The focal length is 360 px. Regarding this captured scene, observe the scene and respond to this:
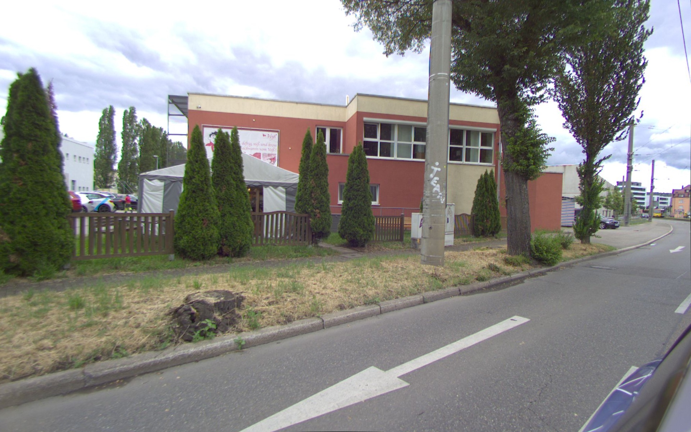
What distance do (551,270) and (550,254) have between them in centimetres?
51

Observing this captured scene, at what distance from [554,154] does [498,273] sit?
152 inches

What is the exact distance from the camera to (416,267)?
7787 millimetres

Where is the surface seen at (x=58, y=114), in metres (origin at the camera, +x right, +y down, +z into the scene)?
(-5.55, -1.84, 7.03)

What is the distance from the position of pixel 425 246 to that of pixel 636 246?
1513 centimetres

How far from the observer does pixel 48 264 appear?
6.44 metres

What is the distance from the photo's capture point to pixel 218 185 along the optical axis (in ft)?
29.0

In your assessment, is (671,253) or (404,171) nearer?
(671,253)

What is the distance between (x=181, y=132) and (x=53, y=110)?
12.8m

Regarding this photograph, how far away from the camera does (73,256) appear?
6.99 m

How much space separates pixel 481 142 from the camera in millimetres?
20307

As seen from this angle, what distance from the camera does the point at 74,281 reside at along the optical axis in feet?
20.6

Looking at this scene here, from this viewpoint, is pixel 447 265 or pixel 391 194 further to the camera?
pixel 391 194

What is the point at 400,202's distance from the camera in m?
19.3

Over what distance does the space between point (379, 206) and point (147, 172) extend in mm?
10365

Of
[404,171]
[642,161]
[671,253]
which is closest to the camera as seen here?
[671,253]

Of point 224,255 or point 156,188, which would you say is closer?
point 224,255

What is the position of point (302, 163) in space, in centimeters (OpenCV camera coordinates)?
(-117, -141, 1089)

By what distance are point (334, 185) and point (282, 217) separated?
860 cm

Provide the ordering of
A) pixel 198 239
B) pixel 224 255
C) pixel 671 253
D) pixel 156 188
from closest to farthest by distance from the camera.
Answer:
pixel 198 239, pixel 224 255, pixel 156 188, pixel 671 253

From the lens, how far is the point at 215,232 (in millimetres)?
8346

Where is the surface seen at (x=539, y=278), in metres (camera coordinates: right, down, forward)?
(4.76, 1.52, 8.55)

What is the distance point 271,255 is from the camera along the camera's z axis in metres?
9.37
